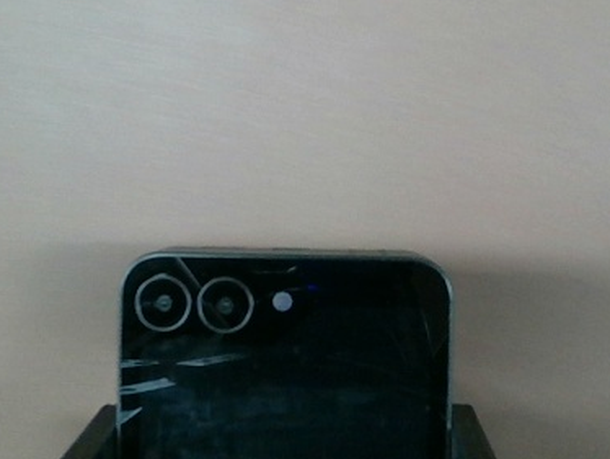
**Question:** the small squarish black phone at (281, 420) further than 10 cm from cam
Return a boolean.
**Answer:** True

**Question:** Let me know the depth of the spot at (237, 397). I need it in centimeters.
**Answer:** 13.9 cm.

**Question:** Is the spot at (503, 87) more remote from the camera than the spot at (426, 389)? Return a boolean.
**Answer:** True

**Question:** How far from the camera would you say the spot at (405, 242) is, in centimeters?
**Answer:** 19.1 cm.

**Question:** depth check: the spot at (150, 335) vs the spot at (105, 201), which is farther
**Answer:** The spot at (105, 201).

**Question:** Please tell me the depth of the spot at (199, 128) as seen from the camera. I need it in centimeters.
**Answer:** 18.6 cm.

